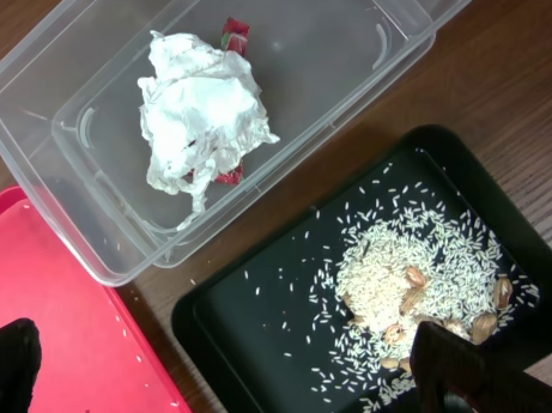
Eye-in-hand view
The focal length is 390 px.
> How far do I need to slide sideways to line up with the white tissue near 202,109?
left: 2.0 cm
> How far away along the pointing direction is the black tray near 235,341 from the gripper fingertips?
19.2 cm
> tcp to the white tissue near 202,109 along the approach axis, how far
24.1 cm
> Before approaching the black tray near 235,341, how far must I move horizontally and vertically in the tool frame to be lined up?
right: 0.8 cm / down: 19.3 cm
